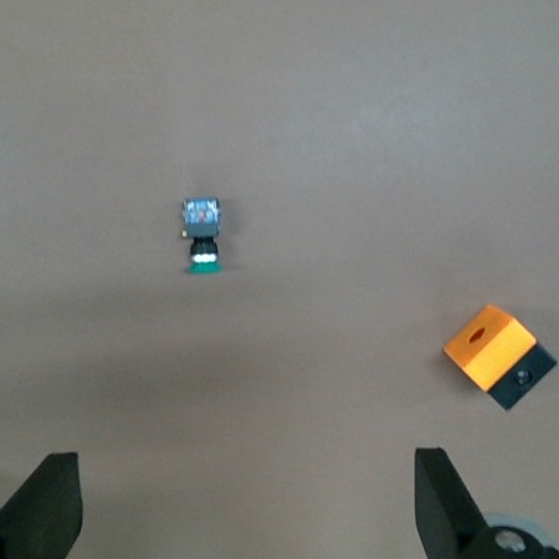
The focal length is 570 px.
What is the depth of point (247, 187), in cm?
61.5
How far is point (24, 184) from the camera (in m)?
0.615
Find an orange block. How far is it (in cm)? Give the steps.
Position in the image: (493, 342)
Opposite edges: (464, 371), (516, 319)
Apparent span = √((516 - 464)² + (371 - 319)²) = 74 px
Physical span ≈ 7.2 cm
Depth = focal length · physical span / apparent span = 570 · 7.2 / 74 = 55.5 cm
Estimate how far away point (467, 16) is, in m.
0.591
